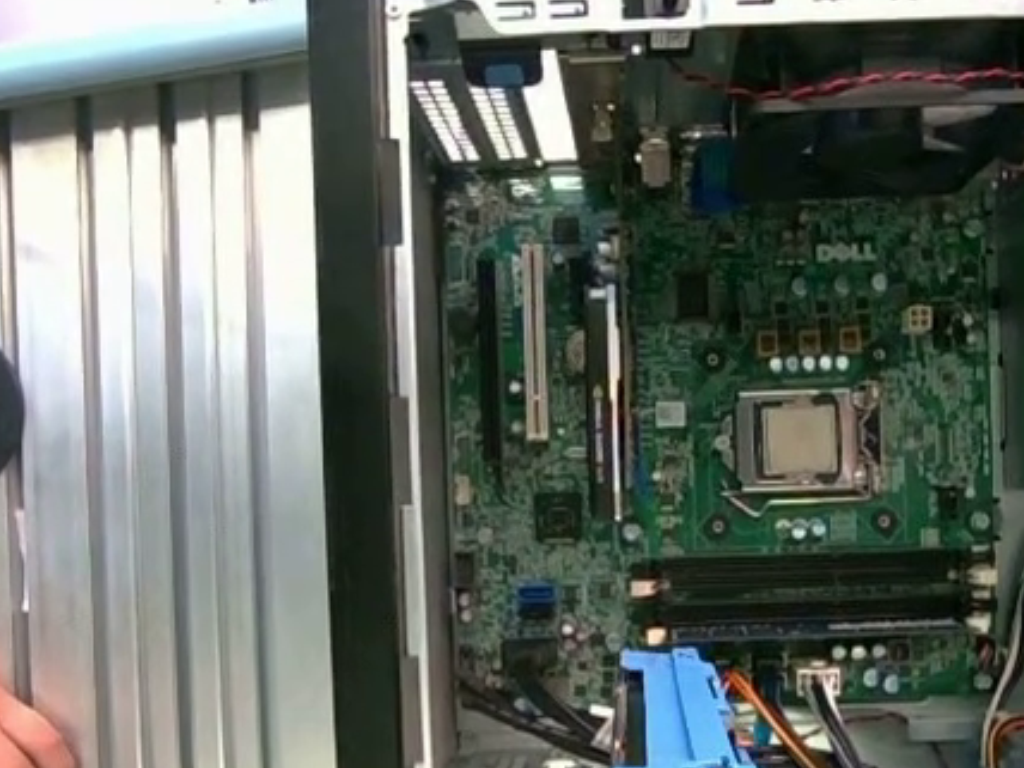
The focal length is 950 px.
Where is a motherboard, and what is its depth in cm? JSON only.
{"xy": [721, 415], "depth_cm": 42.4}
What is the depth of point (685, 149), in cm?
39.8
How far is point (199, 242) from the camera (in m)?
0.44
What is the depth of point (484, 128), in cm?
37.1
